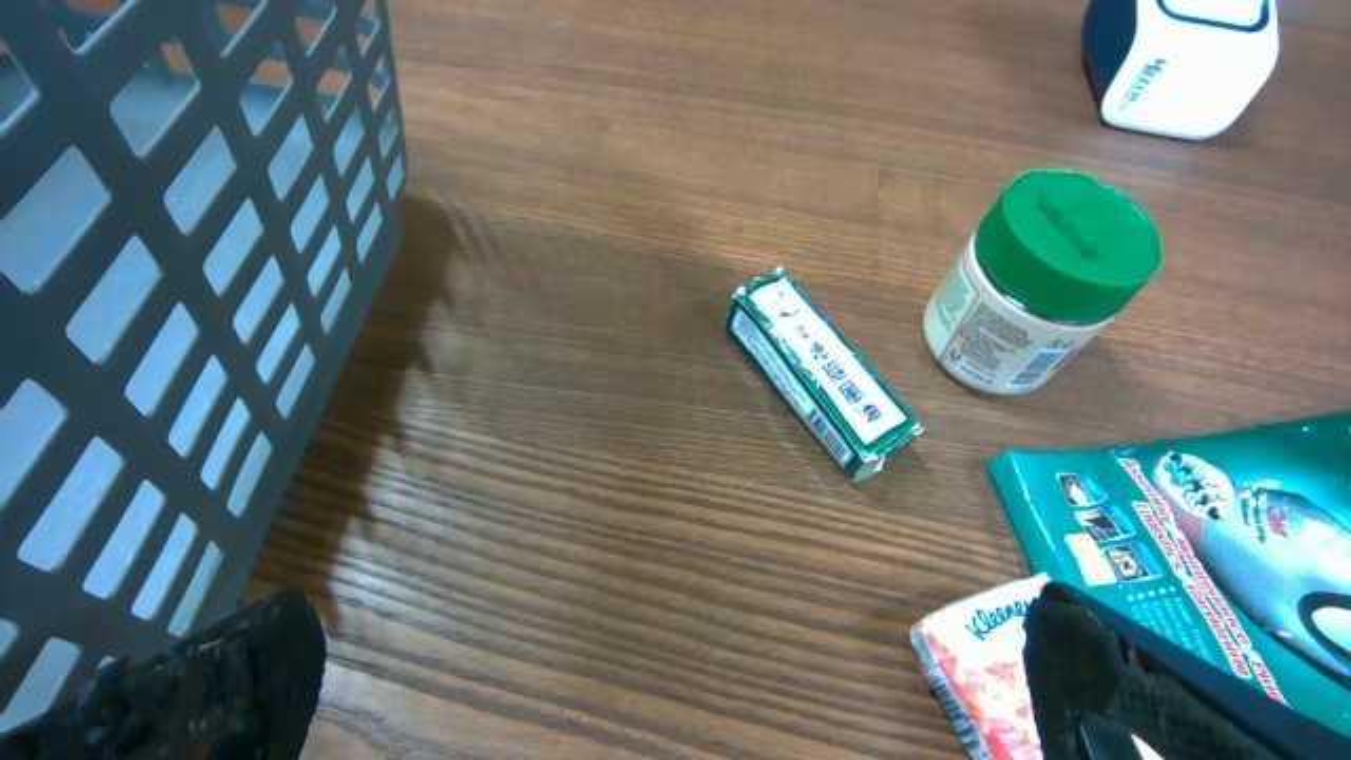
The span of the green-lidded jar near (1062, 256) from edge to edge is 6 cm.
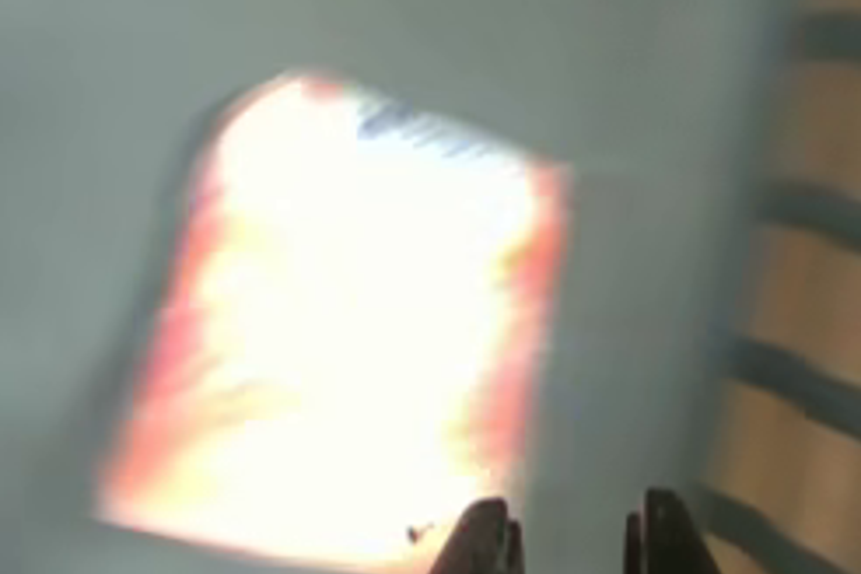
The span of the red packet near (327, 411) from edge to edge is 8 cm.
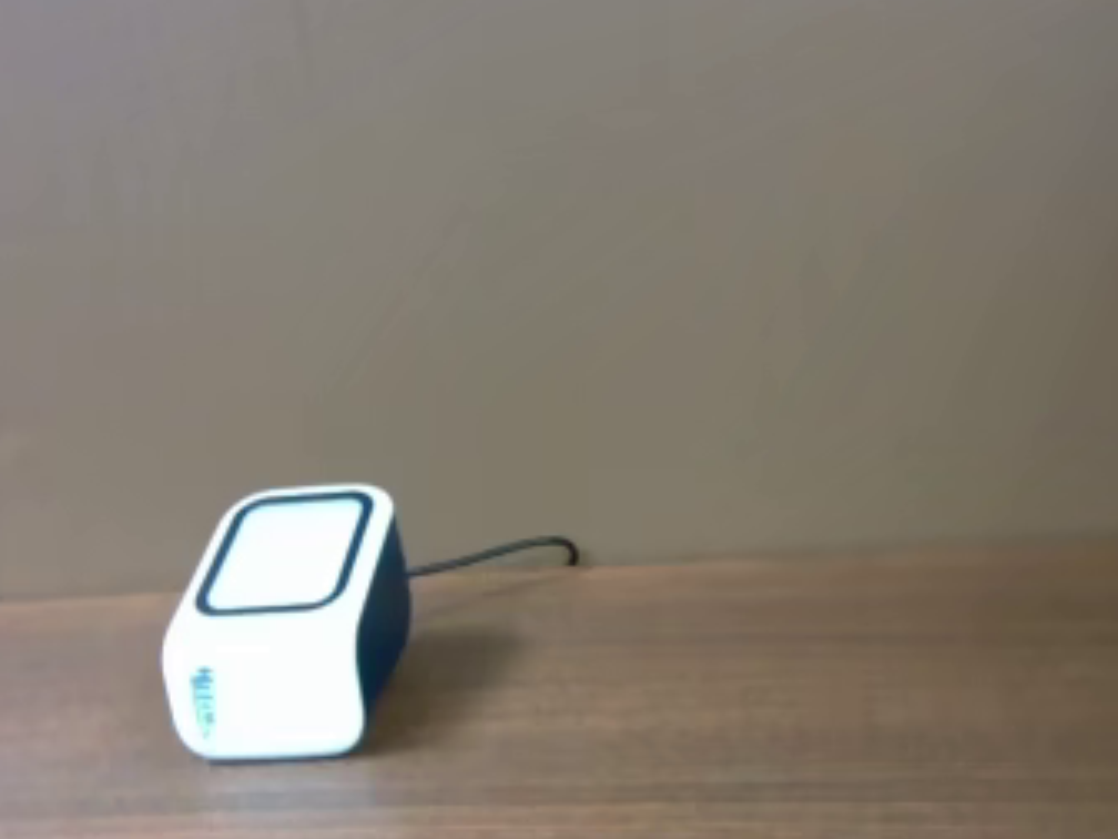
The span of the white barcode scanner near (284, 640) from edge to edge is 11 cm.
